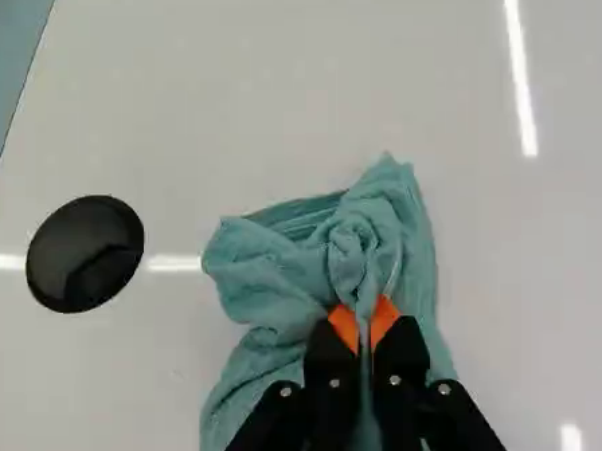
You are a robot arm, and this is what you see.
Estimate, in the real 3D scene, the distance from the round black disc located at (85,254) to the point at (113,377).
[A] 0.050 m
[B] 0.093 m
B
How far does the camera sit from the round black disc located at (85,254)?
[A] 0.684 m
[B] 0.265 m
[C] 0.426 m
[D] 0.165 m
B
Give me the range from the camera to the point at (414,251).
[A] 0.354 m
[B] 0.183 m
B
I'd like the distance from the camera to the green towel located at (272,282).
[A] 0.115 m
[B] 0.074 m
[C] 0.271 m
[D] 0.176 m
D
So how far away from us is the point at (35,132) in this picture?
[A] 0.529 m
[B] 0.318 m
B
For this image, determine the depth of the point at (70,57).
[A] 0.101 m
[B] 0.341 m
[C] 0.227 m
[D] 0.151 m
B
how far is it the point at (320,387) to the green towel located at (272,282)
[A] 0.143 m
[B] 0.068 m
B
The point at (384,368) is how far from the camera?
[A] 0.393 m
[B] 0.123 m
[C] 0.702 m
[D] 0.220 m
B
